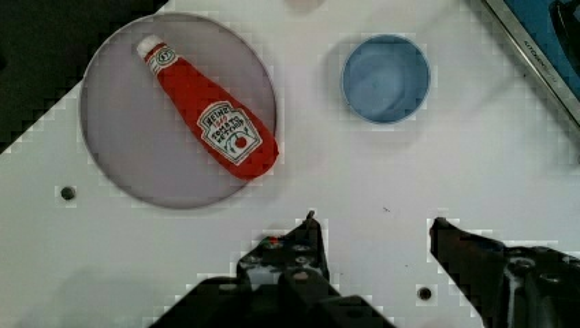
How far should the jaws open to grab the blue bowl (m)? Number only.

0.111

So how far away from us is the plate in this picture (m)? Number only.

0.550

What is the distance between the blue bowl at [386, 78] and the plate at [123, 151], measured point to point (m)? Number only.

0.355

From the camera, how far is the blue bowl (m)? Number only.

0.552

